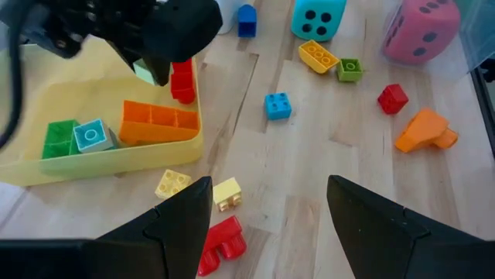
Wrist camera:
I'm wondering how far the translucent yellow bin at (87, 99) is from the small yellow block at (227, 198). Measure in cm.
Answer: approx. 27.5 cm
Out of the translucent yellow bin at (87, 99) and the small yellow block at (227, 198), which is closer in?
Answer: the small yellow block
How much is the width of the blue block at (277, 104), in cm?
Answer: approx. 3.5 cm
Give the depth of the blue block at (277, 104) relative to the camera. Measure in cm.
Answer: approx. 35.8 cm
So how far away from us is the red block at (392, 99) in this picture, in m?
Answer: approx. 0.362 m
